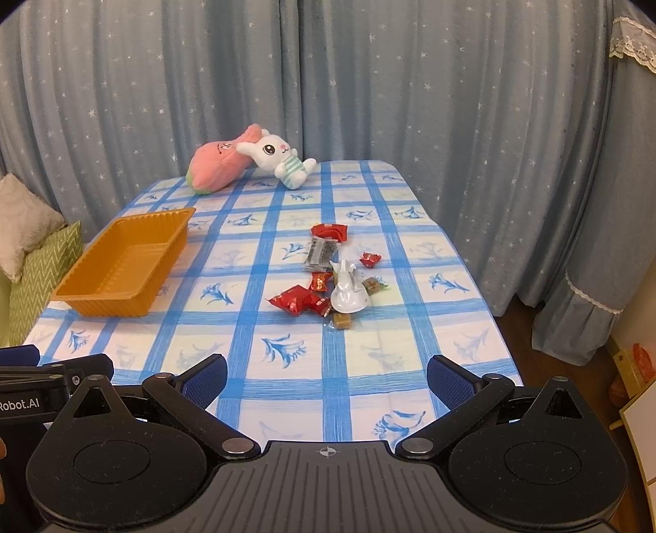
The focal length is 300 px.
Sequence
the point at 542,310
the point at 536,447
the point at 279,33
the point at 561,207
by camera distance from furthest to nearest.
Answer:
the point at 542,310, the point at 561,207, the point at 279,33, the point at 536,447

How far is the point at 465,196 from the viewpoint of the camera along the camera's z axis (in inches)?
43.57

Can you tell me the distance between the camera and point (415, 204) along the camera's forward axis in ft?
2.140

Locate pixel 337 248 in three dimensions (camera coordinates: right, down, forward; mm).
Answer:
(18, -61, 531)

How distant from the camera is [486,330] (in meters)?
0.368

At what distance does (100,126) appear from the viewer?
0.765 meters

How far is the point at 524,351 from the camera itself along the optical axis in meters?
1.193

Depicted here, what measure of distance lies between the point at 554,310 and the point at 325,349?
4.201ft

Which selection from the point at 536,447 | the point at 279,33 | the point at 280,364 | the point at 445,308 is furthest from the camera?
the point at 279,33

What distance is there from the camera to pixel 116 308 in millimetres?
386

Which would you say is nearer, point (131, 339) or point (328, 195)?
point (131, 339)

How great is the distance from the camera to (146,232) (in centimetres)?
56.1

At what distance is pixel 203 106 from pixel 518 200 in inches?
47.09

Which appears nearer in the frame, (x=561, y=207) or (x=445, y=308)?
(x=445, y=308)

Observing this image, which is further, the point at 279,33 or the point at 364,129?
the point at 364,129

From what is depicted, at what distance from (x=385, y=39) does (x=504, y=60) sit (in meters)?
0.436

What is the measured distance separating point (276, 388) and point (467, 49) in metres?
1.083

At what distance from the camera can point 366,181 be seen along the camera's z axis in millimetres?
773

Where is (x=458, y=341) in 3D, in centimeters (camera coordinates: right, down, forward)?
(16.7, 7.3, 35.9)

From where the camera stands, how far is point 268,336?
38.3 centimetres

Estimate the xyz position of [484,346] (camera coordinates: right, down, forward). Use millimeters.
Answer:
(200, 80, 348)

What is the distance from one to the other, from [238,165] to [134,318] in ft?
1.581

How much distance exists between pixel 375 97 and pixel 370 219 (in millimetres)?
522
